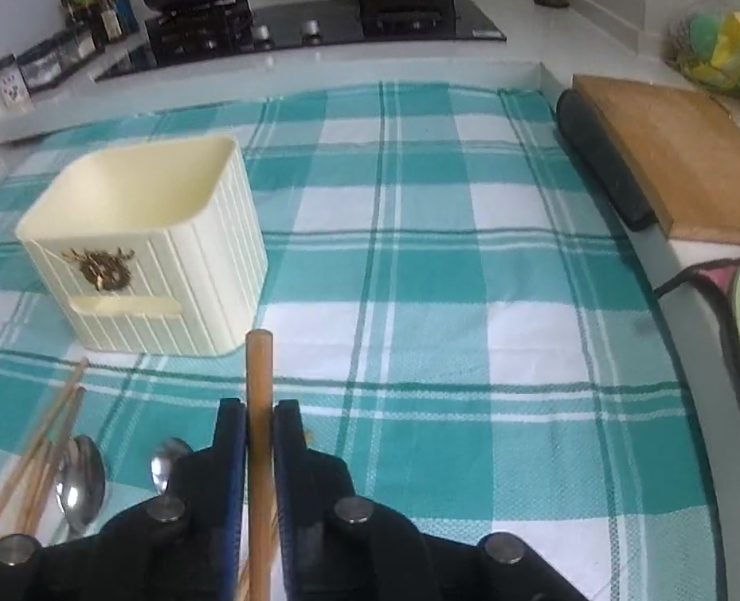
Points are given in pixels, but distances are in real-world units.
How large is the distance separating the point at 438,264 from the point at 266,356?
30.5cm

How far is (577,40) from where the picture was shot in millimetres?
721

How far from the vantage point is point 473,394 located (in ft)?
1.076

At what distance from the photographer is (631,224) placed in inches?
15.39

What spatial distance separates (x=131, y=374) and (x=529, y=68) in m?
0.654

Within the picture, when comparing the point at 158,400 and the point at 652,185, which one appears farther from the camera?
the point at 652,185

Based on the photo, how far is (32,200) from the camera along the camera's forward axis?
56.1 cm

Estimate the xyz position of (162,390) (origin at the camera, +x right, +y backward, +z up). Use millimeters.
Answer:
(-152, -336, -69)

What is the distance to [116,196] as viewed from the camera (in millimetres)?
387

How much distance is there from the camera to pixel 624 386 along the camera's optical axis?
1.056ft

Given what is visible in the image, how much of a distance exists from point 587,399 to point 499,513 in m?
0.106

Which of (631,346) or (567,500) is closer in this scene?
(567,500)

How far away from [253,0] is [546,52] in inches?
30.60

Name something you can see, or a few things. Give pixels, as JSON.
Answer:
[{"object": "wooden cutting board", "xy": [695, 154]}]

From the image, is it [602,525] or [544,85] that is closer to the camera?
[602,525]

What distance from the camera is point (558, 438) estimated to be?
29.9 centimetres

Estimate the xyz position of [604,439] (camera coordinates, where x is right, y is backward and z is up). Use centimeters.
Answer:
(16.2, -29.4, -9.2)

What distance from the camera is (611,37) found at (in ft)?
2.476
